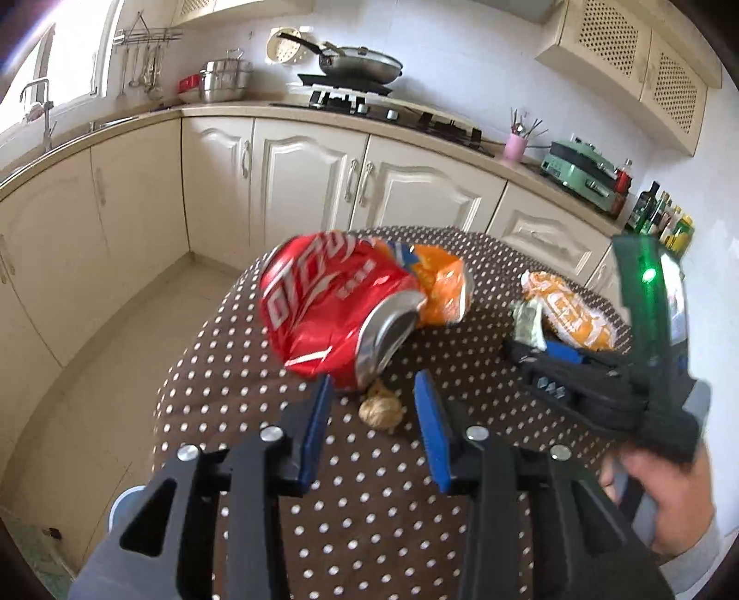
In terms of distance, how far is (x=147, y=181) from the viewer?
2.479 ft

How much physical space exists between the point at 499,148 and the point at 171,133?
1356 millimetres

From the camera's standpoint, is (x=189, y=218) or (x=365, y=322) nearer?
(x=365, y=322)

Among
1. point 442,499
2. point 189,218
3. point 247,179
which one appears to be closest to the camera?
point 442,499

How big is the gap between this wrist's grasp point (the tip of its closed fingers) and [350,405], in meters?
0.039

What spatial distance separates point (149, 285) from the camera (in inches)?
38.76

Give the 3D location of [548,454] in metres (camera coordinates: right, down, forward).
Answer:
(0.052, 0.043, 0.064)

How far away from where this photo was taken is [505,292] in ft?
0.927

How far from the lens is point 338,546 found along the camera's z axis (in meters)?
0.098

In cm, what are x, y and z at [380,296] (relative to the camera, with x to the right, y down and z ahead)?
(0.5, -0.7, 16.7)

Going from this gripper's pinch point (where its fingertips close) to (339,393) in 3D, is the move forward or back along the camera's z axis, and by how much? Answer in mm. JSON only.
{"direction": "forward", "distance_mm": 33}

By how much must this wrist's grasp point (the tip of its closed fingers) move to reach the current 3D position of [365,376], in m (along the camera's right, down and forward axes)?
(-0.003, 0.001, 0.016)

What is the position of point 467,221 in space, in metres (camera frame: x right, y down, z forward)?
(0.278, -0.251, 0.772)

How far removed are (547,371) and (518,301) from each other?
0.437ft

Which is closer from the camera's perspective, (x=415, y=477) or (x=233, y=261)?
(x=415, y=477)

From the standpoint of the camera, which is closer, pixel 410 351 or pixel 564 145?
pixel 410 351

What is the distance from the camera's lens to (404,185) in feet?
2.498

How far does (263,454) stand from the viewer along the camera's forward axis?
66 millimetres

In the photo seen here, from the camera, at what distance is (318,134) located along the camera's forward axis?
72.6 centimetres

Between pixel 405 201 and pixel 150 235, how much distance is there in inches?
40.54

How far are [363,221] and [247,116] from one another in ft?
1.810

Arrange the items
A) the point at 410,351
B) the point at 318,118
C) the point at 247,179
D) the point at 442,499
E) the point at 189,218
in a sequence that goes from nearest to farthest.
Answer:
1. the point at 442,499
2. the point at 410,351
3. the point at 318,118
4. the point at 247,179
5. the point at 189,218

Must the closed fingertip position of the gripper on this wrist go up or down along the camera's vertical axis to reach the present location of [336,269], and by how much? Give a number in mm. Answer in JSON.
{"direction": "up", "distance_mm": 59}

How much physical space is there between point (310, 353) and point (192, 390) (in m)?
0.078

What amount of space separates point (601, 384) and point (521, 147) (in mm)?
1129

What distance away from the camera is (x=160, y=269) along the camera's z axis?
102.4 centimetres

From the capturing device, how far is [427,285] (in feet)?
0.760
